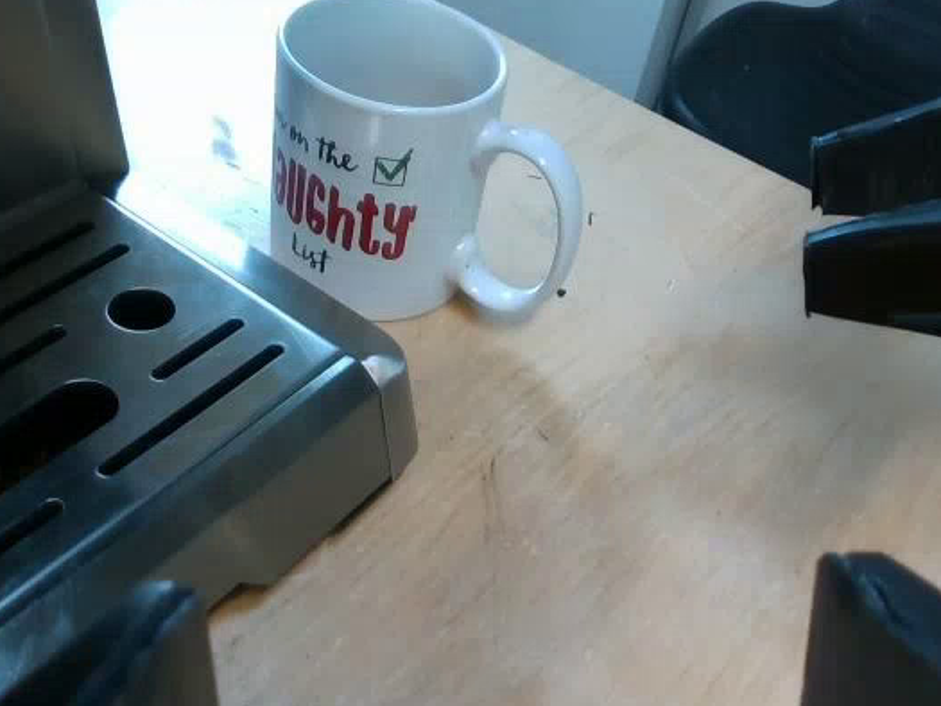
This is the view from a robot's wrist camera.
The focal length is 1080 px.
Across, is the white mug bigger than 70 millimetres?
Yes.

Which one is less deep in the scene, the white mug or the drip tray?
The drip tray.

